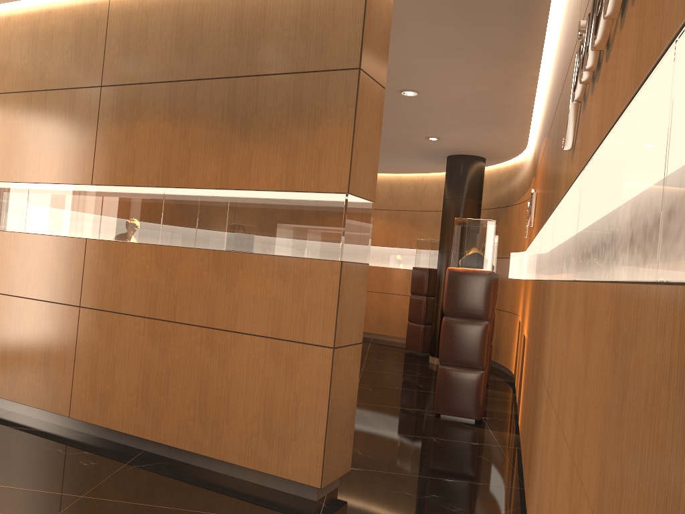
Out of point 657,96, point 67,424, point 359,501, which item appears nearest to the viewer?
point 657,96

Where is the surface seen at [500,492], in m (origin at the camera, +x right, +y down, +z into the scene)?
(1.06, 1.58, 3.98)

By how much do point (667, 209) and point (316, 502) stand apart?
10.2 ft

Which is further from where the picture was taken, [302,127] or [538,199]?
[538,199]

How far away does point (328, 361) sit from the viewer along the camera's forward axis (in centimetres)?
351

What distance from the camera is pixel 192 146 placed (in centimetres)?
405

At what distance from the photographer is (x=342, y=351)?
3603 mm

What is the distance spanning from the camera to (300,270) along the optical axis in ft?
11.9

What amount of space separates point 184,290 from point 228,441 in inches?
40.9

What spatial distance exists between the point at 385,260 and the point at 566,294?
9.58m

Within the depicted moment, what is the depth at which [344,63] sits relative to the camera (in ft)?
11.7

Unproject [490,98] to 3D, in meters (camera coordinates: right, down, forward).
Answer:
(1.56, -1.67, 6.25)

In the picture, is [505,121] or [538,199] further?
[505,121]

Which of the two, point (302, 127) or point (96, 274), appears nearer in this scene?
point (302, 127)

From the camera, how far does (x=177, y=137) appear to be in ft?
13.5

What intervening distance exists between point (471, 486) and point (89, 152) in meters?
3.68

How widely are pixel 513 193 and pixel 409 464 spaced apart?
19.6ft

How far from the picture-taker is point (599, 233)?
1615mm

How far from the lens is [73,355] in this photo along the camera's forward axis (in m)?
4.45

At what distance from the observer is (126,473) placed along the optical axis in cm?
372

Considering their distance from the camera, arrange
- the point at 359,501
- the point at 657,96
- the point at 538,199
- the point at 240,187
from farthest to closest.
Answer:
1. the point at 538,199
2. the point at 240,187
3. the point at 359,501
4. the point at 657,96

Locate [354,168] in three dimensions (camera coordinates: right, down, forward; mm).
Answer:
(70, -530, 3550)

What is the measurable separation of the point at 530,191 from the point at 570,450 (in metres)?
7.03
